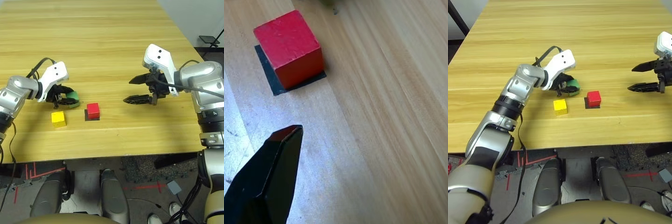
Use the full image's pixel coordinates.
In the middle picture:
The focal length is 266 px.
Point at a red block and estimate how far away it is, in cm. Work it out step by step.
Pixel: (288, 47)
Edges: (276, 18), (306, 78)
Size in the image = √((306 − 276)² + (78 − 18)²) = 67 px
Actual size ≈ 5.3 cm
Distance from the camera = focal length × actual size ÷ size in the image = 266 × 5.3 ÷ 67 = 21.0 cm
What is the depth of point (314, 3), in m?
0.260
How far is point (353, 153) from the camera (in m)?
0.219
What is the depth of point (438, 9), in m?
0.265
